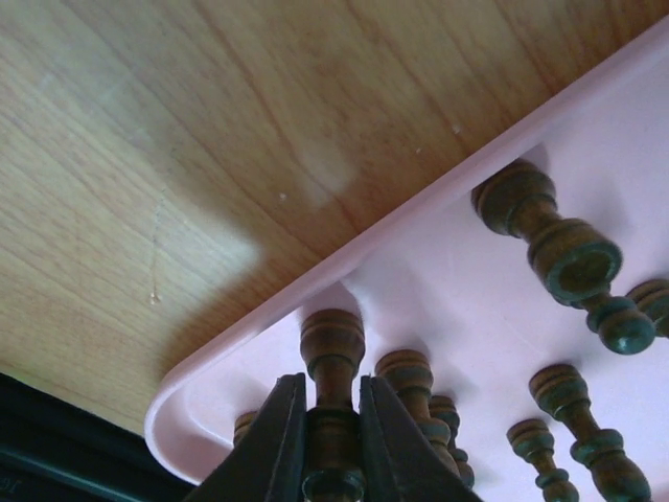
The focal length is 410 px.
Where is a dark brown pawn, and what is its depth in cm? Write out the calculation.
Pixel: (558, 387)
Edge pixels: (571, 451), (605, 428)
Size in pixels = sqrt((605 - 571)^2 + (451 - 428)^2) = 41 px
True size: about 1.2 cm
Depth = focal length * true size / size in pixels = 410 * 1.2 / 41 = 12.0 cm
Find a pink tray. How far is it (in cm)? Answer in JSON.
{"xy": [442, 287], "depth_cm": 11.0}
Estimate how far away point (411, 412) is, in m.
0.109
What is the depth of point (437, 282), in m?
0.109
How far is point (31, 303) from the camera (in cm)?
10.3
